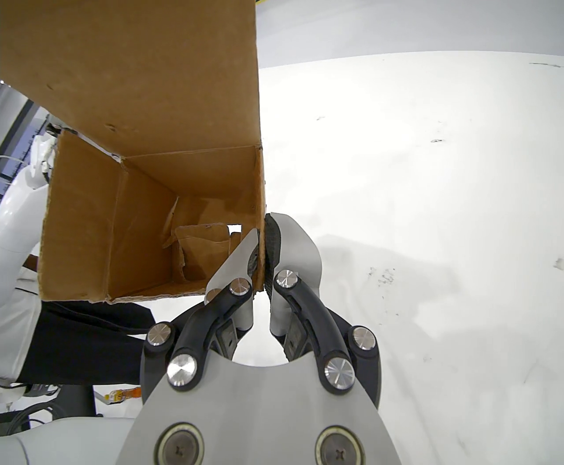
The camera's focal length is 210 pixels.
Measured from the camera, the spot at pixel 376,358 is 6.7 centimetres away.
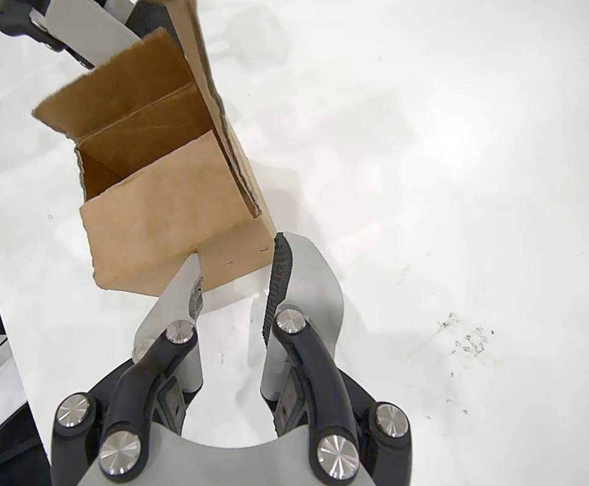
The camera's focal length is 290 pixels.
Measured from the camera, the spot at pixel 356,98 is 21.6 centimetres away.
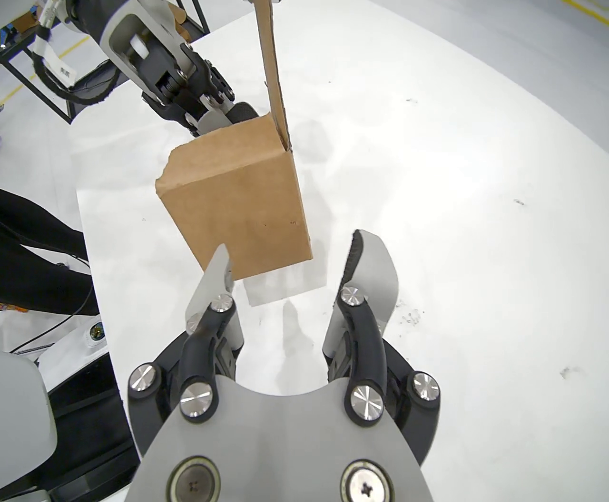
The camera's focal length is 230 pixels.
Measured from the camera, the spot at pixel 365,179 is 26.2 centimetres away.
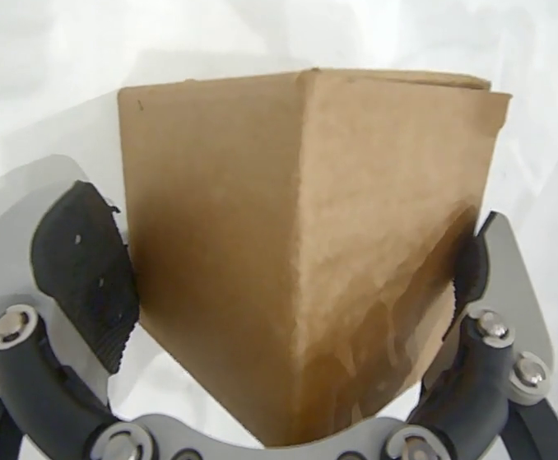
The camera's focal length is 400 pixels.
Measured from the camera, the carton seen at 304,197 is 6.6 centimetres away.
